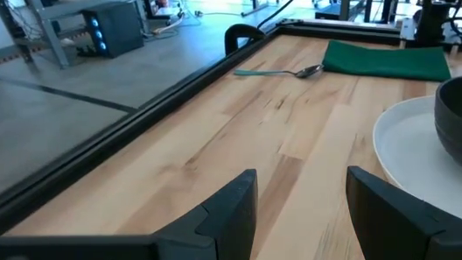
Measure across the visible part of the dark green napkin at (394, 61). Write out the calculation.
Physical size ≈ 23.2 cm
Opposite edges: (323, 56), (447, 65)
Size in pixels = sqrt((447 - 323)^2 + (65 - 56)^2) = 124 px
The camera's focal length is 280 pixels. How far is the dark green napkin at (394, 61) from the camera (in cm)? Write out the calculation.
Depth = focal length * physical size / size in pixels = 280 * 23.2 / 124 = 52.4 cm
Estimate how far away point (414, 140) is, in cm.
35.6
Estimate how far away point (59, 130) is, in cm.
197.7
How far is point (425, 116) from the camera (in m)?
0.397
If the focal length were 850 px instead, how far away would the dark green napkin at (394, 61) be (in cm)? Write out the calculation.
Depth = focal length * physical size / size in pixels = 850 * 23.2 / 124 = 159.0 cm
